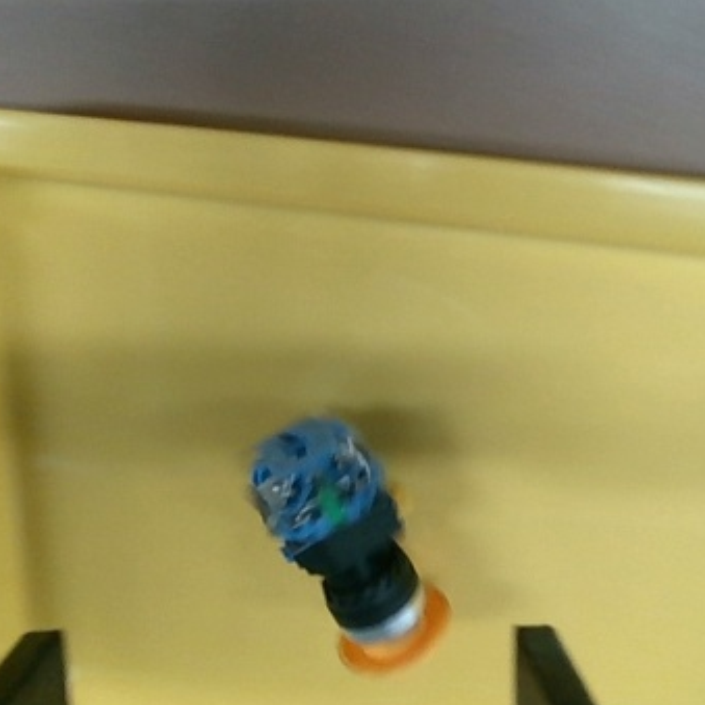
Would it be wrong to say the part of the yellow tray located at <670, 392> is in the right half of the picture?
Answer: No
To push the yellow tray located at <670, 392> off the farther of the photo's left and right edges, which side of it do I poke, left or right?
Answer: Right
